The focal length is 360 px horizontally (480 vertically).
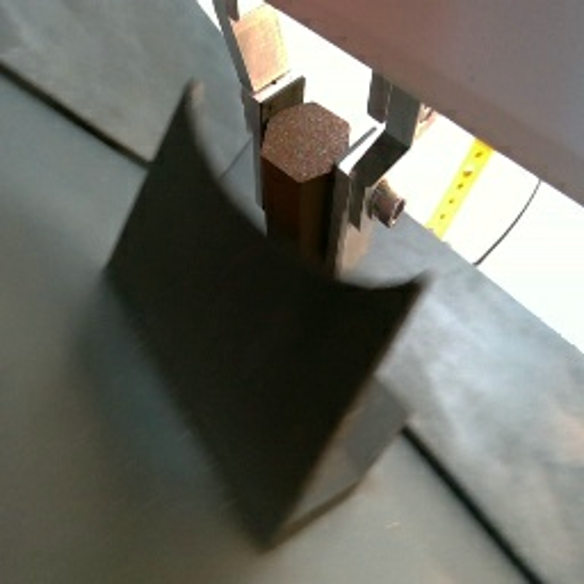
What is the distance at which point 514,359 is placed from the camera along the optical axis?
34.2 centimetres

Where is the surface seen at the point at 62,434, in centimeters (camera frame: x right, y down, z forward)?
(-5.5, 2.6, 8.7)

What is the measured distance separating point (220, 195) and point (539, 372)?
34.3 cm

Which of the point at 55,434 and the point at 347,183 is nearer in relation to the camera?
the point at 55,434

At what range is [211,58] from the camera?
47.9 cm

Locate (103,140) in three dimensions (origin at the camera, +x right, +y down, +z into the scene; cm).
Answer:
(-17.5, -11.2, 34.1)

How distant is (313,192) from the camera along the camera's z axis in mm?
115

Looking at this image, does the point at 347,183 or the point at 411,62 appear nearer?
the point at 411,62

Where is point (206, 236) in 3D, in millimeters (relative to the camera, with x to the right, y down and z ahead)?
(-29, -16, 134)

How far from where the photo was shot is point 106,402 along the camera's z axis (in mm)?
105

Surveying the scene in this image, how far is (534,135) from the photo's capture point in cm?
6.0

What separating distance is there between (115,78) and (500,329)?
431mm

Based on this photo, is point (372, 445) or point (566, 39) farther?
point (372, 445)

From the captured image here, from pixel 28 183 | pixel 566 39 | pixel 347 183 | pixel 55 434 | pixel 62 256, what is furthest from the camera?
pixel 28 183

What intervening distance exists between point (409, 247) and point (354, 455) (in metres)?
0.29

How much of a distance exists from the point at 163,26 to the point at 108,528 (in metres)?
0.44

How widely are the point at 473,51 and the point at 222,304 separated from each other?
91mm

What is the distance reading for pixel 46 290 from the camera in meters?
0.12

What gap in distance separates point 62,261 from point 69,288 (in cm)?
1.6

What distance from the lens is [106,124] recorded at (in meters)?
0.34

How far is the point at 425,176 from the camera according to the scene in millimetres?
543

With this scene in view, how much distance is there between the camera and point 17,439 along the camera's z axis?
0.08 m

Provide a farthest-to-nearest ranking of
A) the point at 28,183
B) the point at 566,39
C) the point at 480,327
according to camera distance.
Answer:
the point at 480,327
the point at 28,183
the point at 566,39
